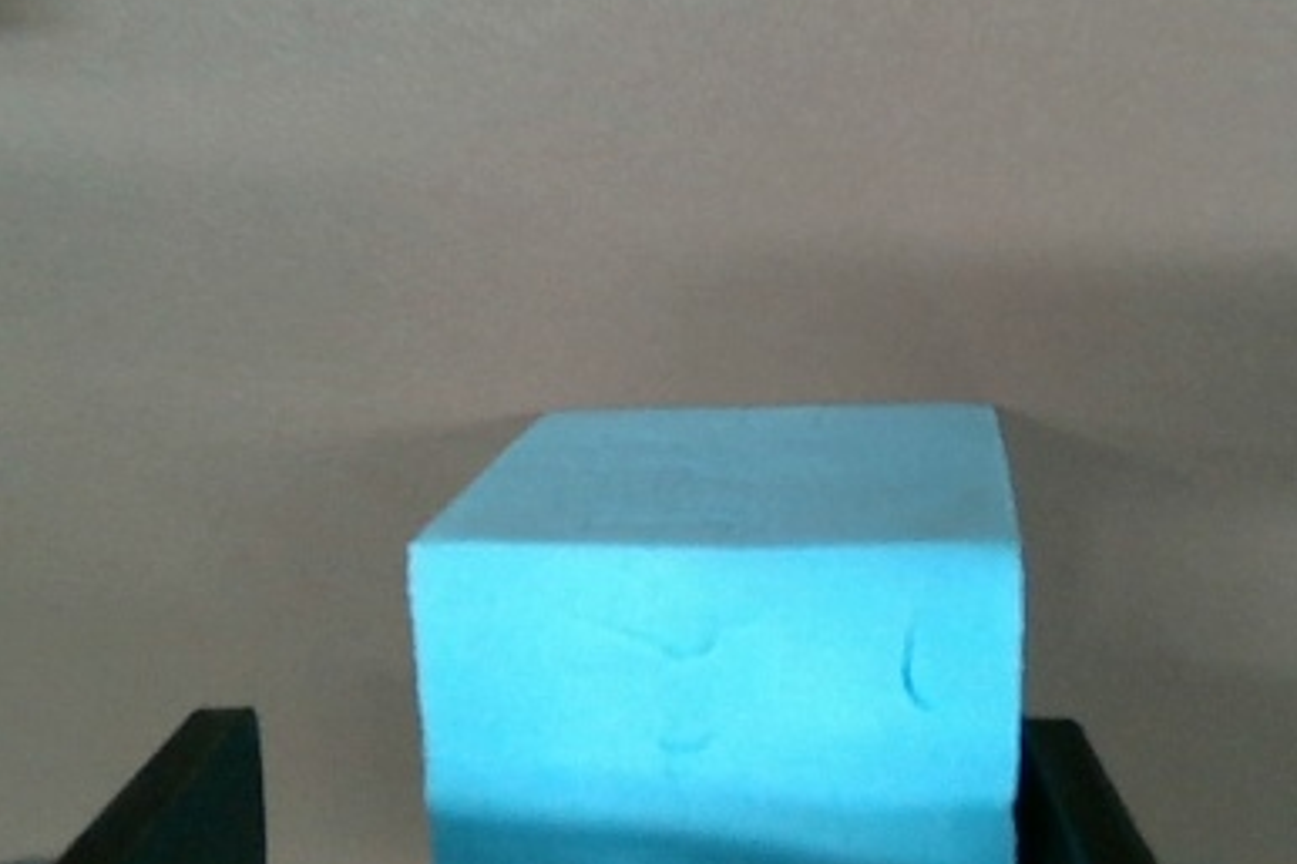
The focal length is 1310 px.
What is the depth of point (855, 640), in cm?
12.5
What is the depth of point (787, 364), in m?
0.182
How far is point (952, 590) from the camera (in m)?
0.124
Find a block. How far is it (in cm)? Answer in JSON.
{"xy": [720, 637], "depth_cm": 12.6}
